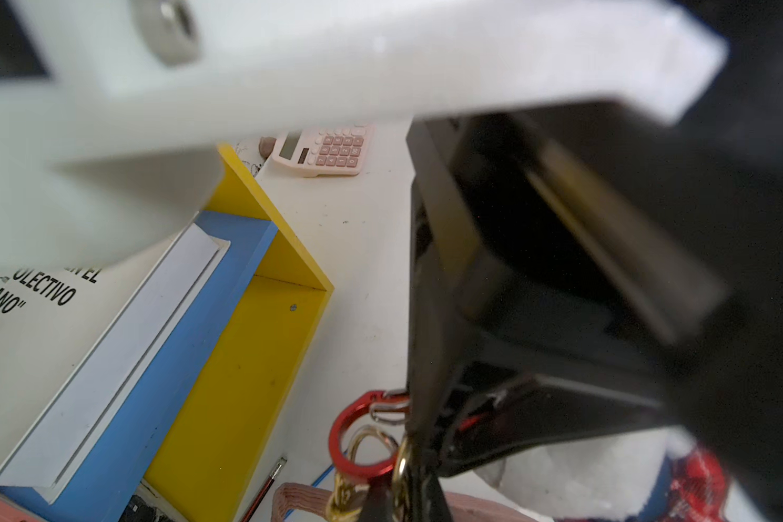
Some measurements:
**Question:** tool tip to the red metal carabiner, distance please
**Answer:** Approximately 1.3 cm.

